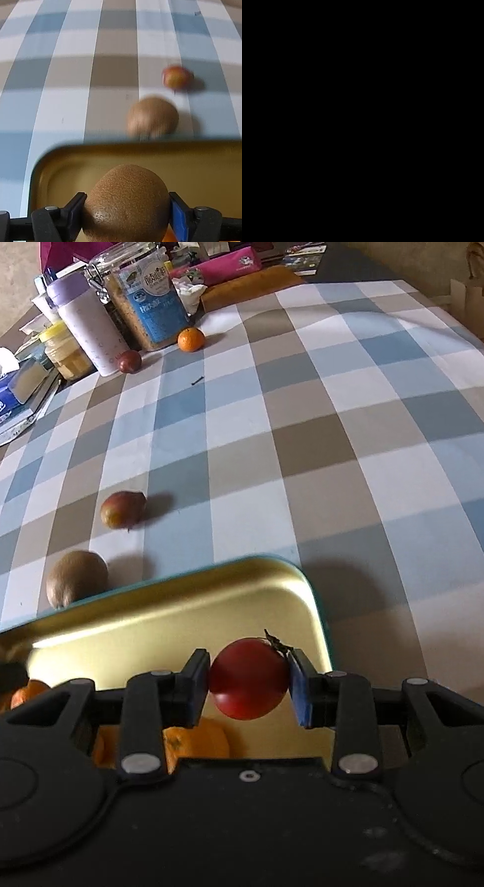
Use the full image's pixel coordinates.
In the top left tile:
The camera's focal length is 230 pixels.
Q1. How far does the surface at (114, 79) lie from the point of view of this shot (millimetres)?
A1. Close to 315 millimetres.

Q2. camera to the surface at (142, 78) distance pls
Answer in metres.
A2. 0.317 metres, roughly.

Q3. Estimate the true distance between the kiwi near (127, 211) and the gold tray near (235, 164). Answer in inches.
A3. Estimated: 7.5 inches.

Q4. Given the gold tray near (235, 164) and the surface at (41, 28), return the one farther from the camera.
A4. The surface at (41, 28) is farther.

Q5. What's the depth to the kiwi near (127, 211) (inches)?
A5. Somewhere near 4.4 inches.

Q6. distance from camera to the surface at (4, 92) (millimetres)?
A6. Somewhere near 307 millimetres.

